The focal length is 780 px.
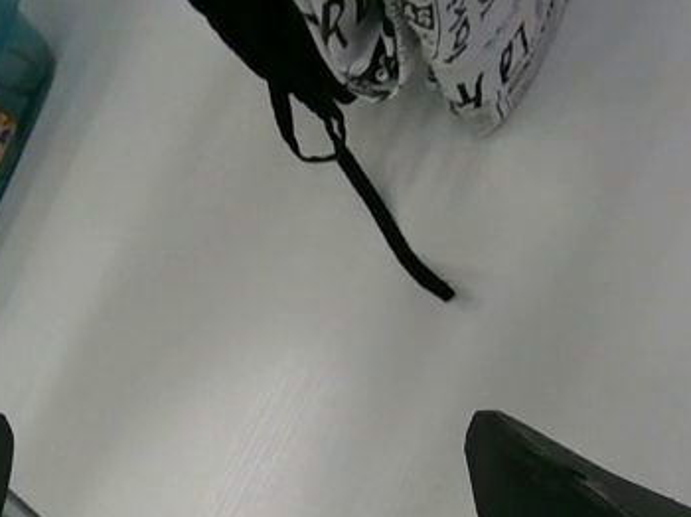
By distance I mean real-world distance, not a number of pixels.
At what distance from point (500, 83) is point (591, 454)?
0.205m

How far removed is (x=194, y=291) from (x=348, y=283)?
118 millimetres

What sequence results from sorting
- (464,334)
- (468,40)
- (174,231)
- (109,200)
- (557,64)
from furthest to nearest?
(109,200), (174,231), (557,64), (464,334), (468,40)

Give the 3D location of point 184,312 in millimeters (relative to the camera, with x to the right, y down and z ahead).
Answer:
(-114, 38, 537)

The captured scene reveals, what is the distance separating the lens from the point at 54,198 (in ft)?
2.069

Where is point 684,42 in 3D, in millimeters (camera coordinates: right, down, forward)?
(186, -119, 461)

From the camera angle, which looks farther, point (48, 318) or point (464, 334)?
point (48, 318)

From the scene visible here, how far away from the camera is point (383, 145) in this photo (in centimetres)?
51.7

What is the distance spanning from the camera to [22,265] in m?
0.621

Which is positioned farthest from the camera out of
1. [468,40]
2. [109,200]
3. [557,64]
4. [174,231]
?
[109,200]

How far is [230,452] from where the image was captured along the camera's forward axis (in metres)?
0.485

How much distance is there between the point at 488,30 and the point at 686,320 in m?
0.176

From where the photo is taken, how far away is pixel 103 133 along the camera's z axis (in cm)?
63.1

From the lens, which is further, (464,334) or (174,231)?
(174,231)

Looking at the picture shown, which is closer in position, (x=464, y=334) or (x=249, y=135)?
(x=464, y=334)

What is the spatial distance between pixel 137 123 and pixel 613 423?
1.374ft

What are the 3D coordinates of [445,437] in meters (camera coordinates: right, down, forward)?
(0.055, 0.100, 0.435)

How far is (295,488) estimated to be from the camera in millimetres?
460

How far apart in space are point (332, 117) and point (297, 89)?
0.027 m

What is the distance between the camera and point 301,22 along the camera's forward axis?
0.392 metres

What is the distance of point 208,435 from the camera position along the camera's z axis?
0.496 metres

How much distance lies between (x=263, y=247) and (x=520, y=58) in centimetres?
19.9

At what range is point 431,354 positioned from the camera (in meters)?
0.456
